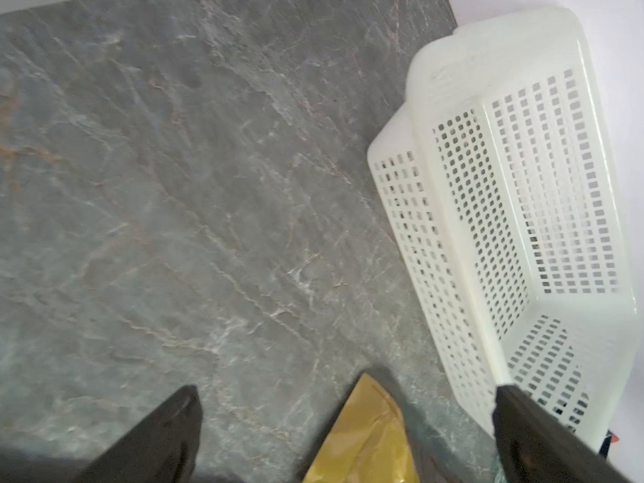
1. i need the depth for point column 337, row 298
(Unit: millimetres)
Estimated at 261 millimetres.
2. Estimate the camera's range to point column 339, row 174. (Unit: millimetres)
About 263 millimetres from the camera.
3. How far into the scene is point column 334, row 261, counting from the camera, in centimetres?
Depth: 26.0 centimetres.
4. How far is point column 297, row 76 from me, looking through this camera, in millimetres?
Its depth is about 245 millimetres.
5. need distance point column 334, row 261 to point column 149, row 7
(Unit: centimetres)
Best guess: 20.9 centimetres.
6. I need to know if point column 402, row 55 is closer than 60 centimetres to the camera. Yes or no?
yes
